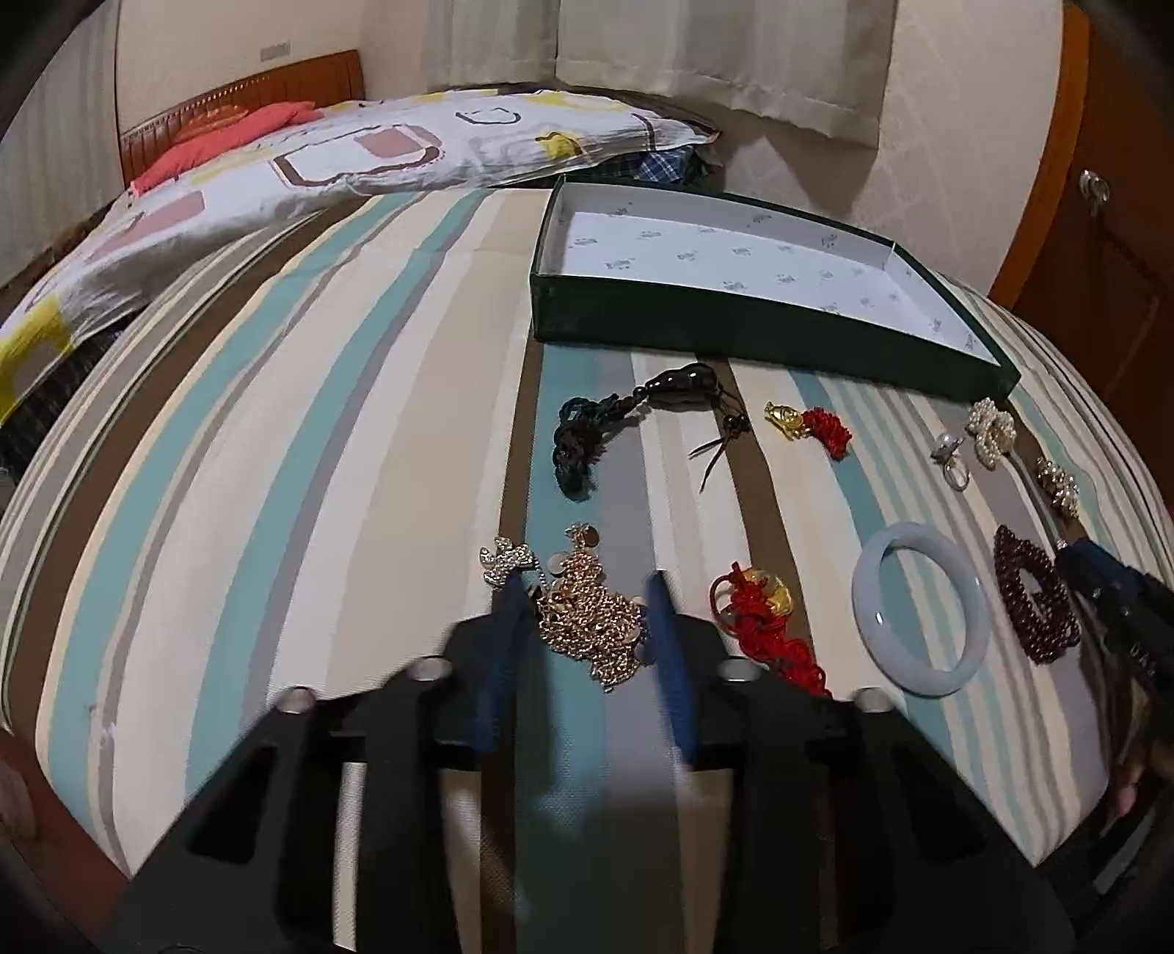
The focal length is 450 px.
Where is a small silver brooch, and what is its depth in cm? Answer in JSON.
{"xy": [507, 558], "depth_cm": 13.6}
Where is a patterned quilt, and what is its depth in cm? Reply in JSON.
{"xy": [294, 177], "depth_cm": 41.9}
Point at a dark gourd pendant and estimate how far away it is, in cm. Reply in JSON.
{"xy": [661, 397], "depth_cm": 18.2}
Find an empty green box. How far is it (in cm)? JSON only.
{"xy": [771, 335], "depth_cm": 20.2}
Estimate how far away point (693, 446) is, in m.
0.172
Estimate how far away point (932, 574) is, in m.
0.139
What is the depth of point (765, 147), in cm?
77.2
